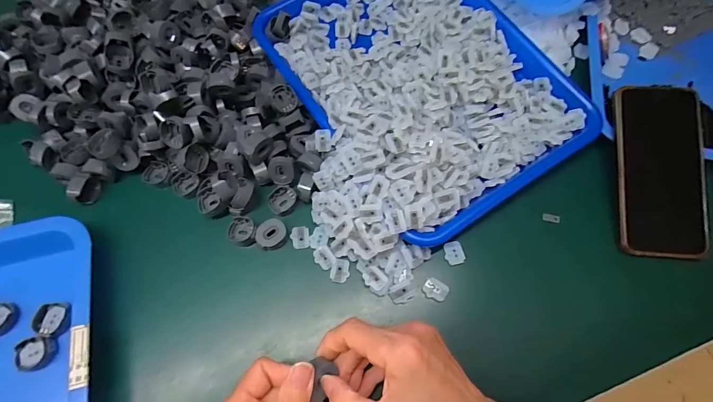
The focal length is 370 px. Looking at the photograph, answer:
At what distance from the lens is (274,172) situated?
0.365 m

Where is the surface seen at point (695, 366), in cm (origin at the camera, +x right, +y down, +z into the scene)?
(85.6, 41.7, 94.0)

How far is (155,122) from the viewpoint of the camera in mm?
347

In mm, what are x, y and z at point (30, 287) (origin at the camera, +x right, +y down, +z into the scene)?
(-289, 77, 331)

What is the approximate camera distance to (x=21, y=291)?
13.06 inches

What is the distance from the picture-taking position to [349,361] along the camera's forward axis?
0.921 feet

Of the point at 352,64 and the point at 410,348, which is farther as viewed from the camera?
the point at 352,64

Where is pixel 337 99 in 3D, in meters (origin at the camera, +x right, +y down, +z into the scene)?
(-0.019, -0.104, 0.384)

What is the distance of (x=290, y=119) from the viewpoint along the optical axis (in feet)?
1.225

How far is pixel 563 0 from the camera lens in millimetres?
413

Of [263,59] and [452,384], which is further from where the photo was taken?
[263,59]

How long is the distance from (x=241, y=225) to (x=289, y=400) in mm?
172

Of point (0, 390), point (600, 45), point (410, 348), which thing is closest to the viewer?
point (410, 348)

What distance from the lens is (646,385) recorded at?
1.003 metres

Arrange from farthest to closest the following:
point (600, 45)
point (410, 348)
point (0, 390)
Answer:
point (600, 45) → point (0, 390) → point (410, 348)

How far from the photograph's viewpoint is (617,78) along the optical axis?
430 millimetres

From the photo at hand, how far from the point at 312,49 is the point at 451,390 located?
0.368 metres

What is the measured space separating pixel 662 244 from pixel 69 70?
0.612 metres

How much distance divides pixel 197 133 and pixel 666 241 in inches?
18.57

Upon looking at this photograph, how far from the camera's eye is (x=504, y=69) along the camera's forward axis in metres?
0.412

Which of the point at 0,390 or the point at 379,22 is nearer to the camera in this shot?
the point at 0,390

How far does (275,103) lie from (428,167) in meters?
0.168

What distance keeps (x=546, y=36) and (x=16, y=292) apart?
0.594 metres
